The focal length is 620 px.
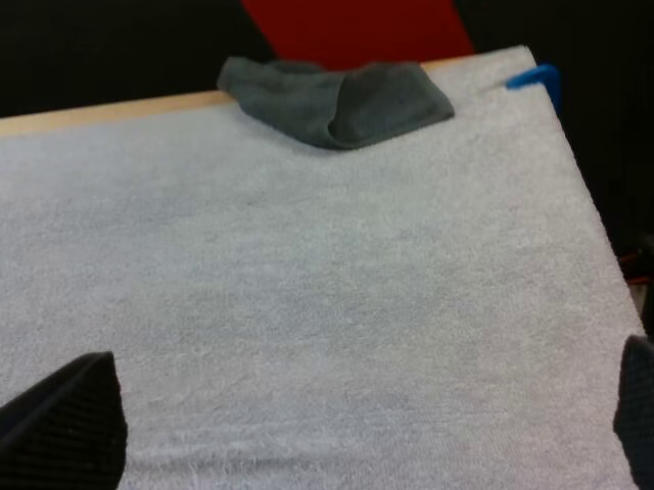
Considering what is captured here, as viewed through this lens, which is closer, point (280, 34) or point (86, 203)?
point (86, 203)

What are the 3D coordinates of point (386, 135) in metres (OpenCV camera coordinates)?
(0.052, -0.118, 0.615)

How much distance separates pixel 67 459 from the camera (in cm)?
8.3

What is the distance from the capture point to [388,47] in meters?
0.978

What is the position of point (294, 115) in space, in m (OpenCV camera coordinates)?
(-0.041, -0.143, 0.643)

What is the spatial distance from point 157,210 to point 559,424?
400mm

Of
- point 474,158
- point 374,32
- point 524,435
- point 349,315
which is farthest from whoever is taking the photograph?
point 374,32

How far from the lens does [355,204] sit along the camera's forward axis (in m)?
0.553

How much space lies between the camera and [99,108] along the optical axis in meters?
0.764

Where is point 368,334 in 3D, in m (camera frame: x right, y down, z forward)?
(0.024, 0.057, 0.444)

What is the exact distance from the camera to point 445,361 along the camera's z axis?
0.417 m

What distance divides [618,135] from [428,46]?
342mm

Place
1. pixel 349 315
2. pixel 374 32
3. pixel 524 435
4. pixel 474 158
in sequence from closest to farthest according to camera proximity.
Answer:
1. pixel 524 435
2. pixel 349 315
3. pixel 474 158
4. pixel 374 32

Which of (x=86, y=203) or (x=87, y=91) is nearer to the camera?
(x=86, y=203)

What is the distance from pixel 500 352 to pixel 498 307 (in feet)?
0.128

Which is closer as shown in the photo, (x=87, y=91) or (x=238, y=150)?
(x=238, y=150)

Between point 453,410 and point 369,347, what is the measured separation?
75 mm

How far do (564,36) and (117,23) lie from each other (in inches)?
25.99

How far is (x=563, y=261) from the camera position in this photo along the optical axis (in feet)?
1.521

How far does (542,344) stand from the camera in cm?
41.4

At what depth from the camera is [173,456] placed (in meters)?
0.399

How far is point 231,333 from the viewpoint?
467mm

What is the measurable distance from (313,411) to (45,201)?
39.6 cm
